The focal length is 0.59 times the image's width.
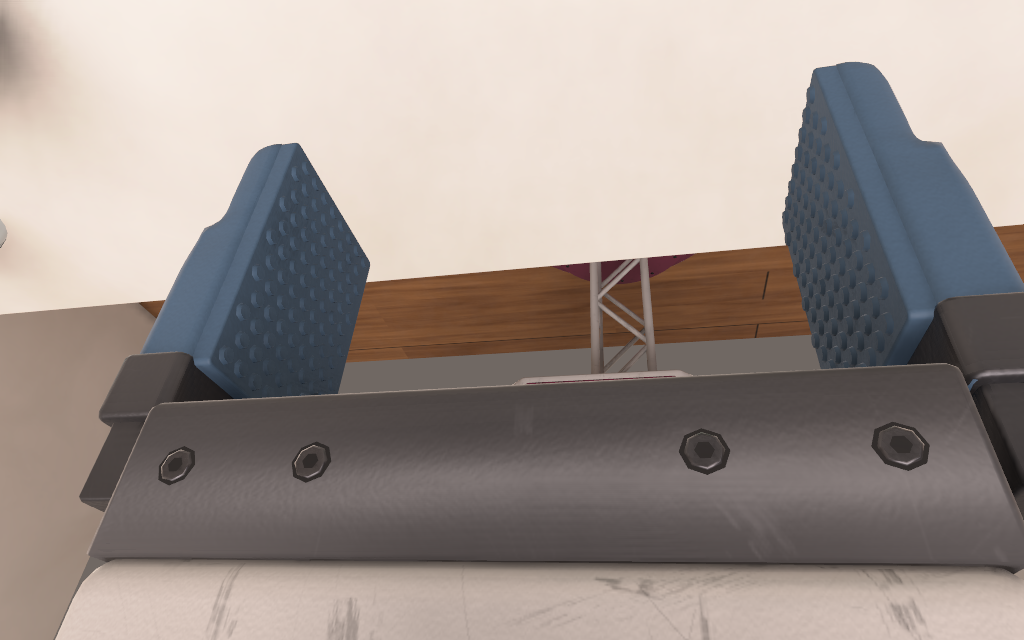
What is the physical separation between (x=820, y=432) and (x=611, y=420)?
0.067 ft

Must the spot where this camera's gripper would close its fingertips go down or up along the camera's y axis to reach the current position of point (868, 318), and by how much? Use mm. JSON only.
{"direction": "down", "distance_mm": 28}

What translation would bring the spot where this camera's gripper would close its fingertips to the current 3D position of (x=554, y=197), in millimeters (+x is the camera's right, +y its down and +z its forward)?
(27, -73, 379)

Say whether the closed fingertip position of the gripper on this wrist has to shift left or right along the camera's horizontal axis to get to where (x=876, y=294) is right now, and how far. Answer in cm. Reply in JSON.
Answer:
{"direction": "right", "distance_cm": 4.0}

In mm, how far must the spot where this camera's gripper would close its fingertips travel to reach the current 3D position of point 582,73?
320

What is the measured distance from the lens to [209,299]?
9.9 cm

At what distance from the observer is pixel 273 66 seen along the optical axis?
42.4 cm

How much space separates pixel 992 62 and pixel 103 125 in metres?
0.626

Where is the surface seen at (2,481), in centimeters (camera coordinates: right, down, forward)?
(-131.6, 41.7, 158.9)

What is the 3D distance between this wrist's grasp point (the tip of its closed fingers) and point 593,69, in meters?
0.319

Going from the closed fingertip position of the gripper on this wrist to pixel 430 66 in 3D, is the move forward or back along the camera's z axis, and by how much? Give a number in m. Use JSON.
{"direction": "forward", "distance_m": 0.289}

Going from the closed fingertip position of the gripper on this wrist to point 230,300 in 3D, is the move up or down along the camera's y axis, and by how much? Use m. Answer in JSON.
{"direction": "down", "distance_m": 0.025}

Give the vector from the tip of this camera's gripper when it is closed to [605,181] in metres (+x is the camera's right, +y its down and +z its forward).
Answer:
(0.067, -0.082, 0.362)

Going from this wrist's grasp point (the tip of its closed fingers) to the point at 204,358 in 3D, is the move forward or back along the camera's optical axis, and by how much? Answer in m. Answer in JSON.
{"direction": "back", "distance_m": 0.035}

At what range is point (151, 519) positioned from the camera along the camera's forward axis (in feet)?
0.231

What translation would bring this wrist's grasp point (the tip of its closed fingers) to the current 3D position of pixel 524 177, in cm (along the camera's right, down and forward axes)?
(0.2, -8.5, 36.3)

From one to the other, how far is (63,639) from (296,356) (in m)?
0.059

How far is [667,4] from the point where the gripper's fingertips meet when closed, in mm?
306

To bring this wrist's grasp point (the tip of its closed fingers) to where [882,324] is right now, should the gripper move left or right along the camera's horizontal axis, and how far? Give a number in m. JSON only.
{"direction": "right", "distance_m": 0.040}

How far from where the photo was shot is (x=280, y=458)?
0.072 m
